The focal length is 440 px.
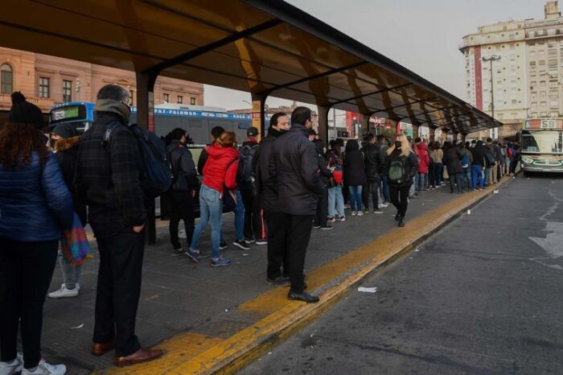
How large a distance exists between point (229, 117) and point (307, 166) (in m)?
16.3

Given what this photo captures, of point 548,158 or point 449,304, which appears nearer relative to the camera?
point 449,304

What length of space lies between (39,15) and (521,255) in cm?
721

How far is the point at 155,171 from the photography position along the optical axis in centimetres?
312

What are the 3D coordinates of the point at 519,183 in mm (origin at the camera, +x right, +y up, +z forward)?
(10606, 162, 19688)

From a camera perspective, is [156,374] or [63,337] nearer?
[156,374]

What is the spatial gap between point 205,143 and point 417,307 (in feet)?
48.7

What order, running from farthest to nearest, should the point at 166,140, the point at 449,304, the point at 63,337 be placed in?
the point at 166,140, the point at 449,304, the point at 63,337

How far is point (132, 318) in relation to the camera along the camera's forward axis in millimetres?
3098

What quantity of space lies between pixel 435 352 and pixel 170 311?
237cm

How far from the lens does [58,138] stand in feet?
14.0

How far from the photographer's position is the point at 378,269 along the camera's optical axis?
19.1 ft

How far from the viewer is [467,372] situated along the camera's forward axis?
314 cm

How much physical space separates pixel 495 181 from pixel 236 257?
16.2 meters

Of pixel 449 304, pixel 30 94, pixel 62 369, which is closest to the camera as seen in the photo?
pixel 62 369

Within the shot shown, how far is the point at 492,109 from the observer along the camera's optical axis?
42156 mm

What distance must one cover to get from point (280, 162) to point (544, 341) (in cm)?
279

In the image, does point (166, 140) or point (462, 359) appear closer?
point (462, 359)

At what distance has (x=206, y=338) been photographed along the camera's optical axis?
11.5 ft

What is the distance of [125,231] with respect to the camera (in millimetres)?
3010

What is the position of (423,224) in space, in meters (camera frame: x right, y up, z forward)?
(2.80, -0.72, 8.70)

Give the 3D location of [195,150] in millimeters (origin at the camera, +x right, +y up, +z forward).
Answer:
(-2301, 974, 11742)

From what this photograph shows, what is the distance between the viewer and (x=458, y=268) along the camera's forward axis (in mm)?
5996
